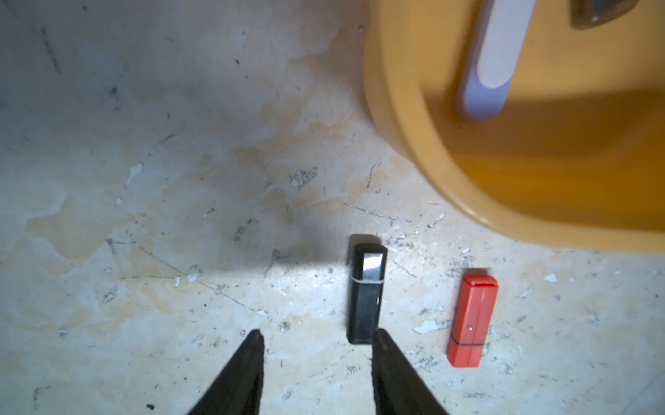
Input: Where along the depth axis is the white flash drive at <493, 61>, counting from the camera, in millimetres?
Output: 97 mm.
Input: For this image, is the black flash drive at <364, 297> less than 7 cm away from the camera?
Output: No.
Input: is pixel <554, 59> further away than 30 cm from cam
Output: No.
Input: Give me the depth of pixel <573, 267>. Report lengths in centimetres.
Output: 13.5 cm.
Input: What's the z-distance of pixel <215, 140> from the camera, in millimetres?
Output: 111 mm.
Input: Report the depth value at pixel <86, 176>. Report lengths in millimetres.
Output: 113 mm.
